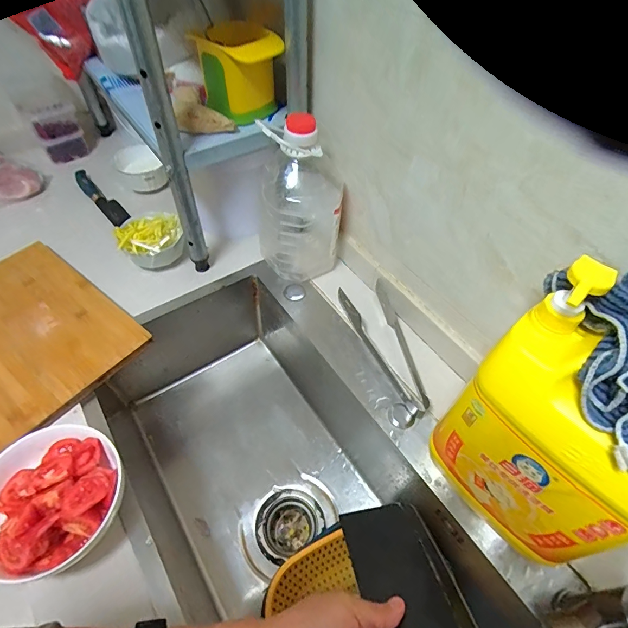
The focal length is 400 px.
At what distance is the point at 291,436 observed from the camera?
2.453 feet

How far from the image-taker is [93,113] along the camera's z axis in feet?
3.091

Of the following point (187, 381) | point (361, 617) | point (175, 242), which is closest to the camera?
point (361, 617)

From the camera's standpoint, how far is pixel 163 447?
29.78 inches

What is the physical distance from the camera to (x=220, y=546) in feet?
2.053

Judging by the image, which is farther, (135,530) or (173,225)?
(173,225)

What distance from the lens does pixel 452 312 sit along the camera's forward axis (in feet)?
1.886

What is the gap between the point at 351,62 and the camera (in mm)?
526

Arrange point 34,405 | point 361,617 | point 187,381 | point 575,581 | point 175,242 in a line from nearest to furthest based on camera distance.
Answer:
point 361,617
point 575,581
point 34,405
point 175,242
point 187,381

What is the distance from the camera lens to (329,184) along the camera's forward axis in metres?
0.604

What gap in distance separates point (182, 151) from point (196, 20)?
184 millimetres

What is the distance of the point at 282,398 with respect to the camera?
31.56 inches

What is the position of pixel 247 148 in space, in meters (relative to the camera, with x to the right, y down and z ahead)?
(-0.102, -0.252, 0.604)

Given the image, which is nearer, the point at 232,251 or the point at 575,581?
the point at 575,581

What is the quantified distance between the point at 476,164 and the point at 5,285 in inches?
29.61

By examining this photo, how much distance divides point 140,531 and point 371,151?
57.8 centimetres

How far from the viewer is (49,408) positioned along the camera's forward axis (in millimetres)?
540

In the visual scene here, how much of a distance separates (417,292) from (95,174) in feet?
2.495

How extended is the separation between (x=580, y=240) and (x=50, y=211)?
106.1 centimetres

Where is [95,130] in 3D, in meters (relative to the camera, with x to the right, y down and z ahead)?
(-0.533, -0.448, 0.969)

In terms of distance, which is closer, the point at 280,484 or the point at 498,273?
the point at 498,273

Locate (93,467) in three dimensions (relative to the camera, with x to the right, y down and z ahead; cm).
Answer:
(-25.7, 17.8, 46.2)

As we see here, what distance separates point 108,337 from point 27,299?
189mm
